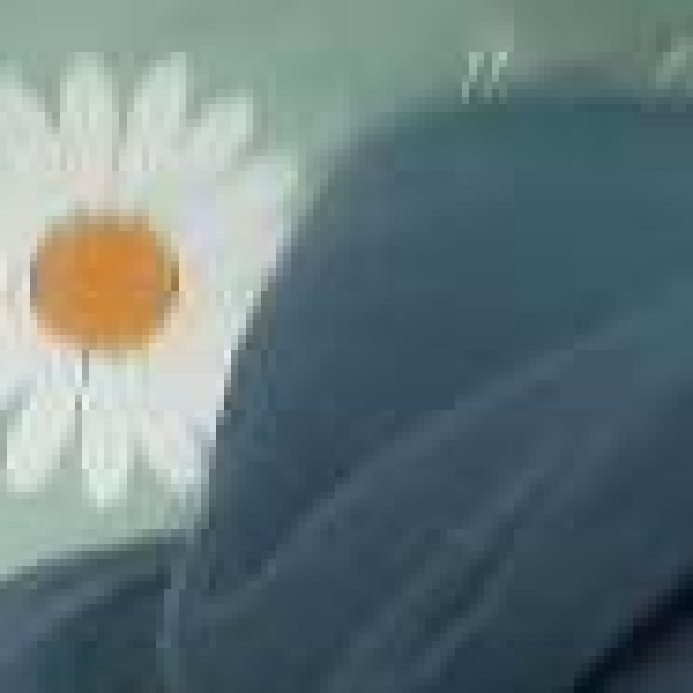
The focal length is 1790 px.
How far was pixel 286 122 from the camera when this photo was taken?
0.46 metres

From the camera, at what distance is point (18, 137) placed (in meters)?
0.45

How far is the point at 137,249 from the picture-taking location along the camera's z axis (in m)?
0.46

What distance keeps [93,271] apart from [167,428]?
0.04 m

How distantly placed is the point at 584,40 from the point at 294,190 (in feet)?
0.28

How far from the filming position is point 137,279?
18.02 inches

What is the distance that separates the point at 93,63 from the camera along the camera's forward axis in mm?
448

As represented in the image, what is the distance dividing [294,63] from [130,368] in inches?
3.48

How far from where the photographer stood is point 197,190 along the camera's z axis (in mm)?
456

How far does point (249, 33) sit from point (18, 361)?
0.10m

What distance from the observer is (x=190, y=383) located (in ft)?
1.52

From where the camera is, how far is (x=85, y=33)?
0.45 metres

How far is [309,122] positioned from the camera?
45.9 centimetres

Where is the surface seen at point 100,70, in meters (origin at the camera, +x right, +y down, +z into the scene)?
(-0.061, -0.068, 0.449)

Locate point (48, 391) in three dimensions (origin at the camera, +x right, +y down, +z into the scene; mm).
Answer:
(-76, 12, 459)

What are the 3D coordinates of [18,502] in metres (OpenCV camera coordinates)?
(-0.085, 0.041, 0.463)
